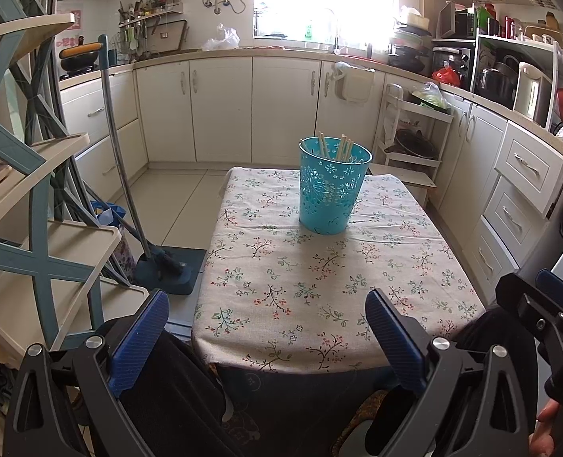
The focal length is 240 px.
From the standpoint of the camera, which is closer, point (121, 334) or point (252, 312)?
point (121, 334)

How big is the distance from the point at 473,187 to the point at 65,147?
1388 mm

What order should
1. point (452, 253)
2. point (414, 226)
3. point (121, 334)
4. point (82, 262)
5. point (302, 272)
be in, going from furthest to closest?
point (414, 226), point (452, 253), point (302, 272), point (82, 262), point (121, 334)

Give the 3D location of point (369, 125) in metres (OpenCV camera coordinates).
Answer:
(0.529, -0.608, 1.293)

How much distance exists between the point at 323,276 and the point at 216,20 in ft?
6.36

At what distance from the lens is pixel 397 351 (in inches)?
3.16

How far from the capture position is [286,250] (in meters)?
0.44

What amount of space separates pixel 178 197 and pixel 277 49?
1.01m

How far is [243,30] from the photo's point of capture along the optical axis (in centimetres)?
135.4

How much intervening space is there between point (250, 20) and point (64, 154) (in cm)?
183.2

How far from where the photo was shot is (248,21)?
1.31 meters

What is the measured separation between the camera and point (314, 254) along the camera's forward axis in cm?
43.3

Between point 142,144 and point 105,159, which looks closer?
point 105,159

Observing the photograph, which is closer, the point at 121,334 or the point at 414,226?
the point at 121,334

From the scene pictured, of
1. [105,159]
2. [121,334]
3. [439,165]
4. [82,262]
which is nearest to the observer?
[121,334]

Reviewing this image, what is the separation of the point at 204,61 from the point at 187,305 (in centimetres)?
125.6

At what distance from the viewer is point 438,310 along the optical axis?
33.3 cm

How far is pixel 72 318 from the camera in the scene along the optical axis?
0.21m

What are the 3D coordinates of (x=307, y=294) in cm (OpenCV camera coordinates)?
(4.0, 10.0, 36.1)

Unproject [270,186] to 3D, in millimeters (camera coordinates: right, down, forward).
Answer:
(-26, -103, 601)

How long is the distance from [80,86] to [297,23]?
1.51 metres

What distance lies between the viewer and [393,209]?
1.848ft

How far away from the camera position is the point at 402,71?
3.467 feet
